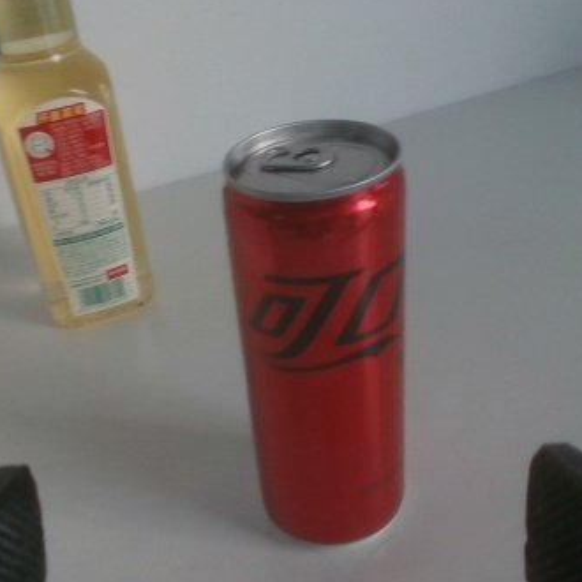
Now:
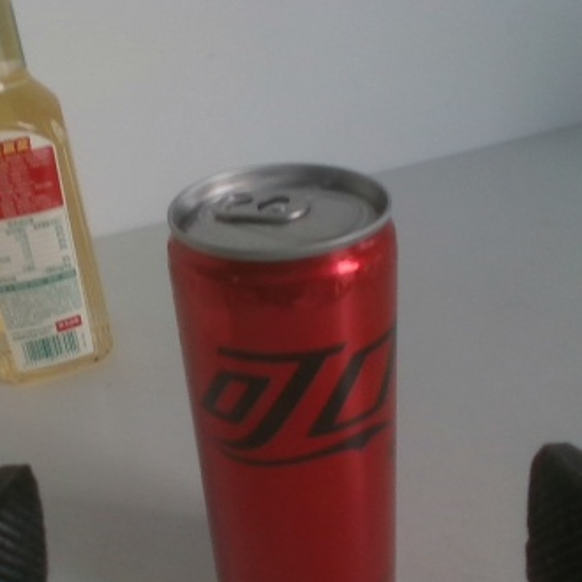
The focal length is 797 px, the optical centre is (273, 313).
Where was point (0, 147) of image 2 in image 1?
[60, 112]
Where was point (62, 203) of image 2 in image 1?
[112, 162]
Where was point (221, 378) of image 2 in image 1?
[266, 300]
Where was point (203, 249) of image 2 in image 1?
[252, 194]
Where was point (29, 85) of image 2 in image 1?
[81, 54]
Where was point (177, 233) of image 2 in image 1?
[230, 181]
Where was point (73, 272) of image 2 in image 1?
[121, 225]
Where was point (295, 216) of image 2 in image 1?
[324, 164]
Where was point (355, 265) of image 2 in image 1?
[372, 203]
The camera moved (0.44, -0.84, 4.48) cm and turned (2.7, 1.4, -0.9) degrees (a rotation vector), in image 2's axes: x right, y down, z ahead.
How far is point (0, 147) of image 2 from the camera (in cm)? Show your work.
Match in image 1: (60, 112)
Lens distortion: small
Corrected for the turn = (60, 112) rotated by (-2.7, -1.4, 0.9) degrees = (44, 147)
Parallax in x = 44 − 0 = 44 px
Pixels from centre = 44 − 273 = -229 px
Depth = (focal length × move right − pixels from centre × move ahead) / parallax = (797 × 0.44 − (-229) × 4.48) / 44 = (350.68 − (-1025.92)) / 44 = 1376.6 / 44 = 31.3 cm
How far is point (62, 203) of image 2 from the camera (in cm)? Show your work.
Match in image 1: (112, 162)
Lens distortion: small
Corrected for the turn = (112, 162) rotated by (-2.7, -1.4, 0.9) degrees = (95, 197)
Parallax in x = 95 − 62 = 33 px
Pixels from centre = 95 − 273 = -178 px
Depth = (focal length × move right − pixels from centre × move ahead) / parallax = (797 × 0.44 − (-178) × 4.48) / 33 = (350.68 − (-797.44)) / 33 = 1148.12 / 33 = 34.8 cm
